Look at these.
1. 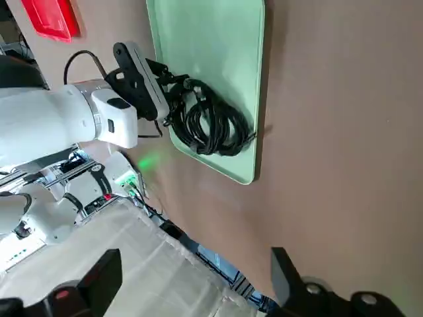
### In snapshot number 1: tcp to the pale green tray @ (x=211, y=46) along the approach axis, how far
32.2cm

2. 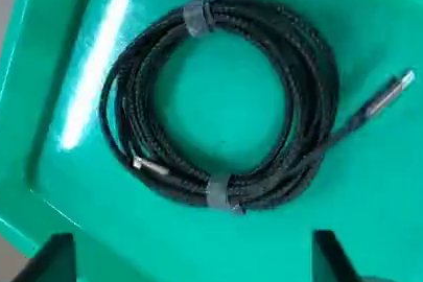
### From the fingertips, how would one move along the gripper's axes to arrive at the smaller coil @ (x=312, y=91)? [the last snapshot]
5.6cm to the right, 4.9cm up, 5.7cm forward

